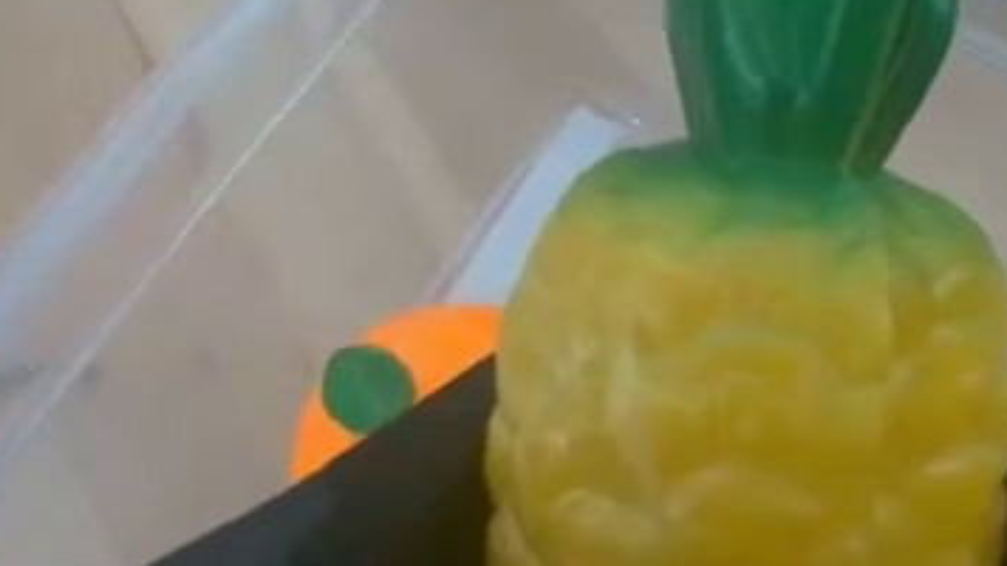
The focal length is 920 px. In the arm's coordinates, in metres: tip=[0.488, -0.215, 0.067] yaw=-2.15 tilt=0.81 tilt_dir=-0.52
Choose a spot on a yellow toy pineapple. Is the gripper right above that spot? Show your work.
Yellow toy pineapple: pixel (753, 468)
Going straight down, the gripper lands at: (726, 417)
Offset right in the picture ≈ 0.001 m
Offset up in the picture ≈ -0.015 m
Picture right, in the arm's axes = (cos(yaw), sin(yaw)) = (cos(-2.15), sin(-2.15)) = (-0.547, -0.837)
Picture up, in the arm's axes = (-sin(yaw), cos(yaw)) = (0.837, -0.547)
Move = offset right × picture right + offset up × picture up = 0.001 × (-0.547, -0.837) + (-0.015) × (0.837, -0.547) = (-0.013, 0.007) m
Target = tip + move = (0.488, -0.215) + (-0.013, 0.007) = (0.475, -0.208) m
Length of the move = √((-0.013)² + 0.007²) = 0.015 m
Lined up (within 0.02 m)? 0.015 < 0.02, so yes
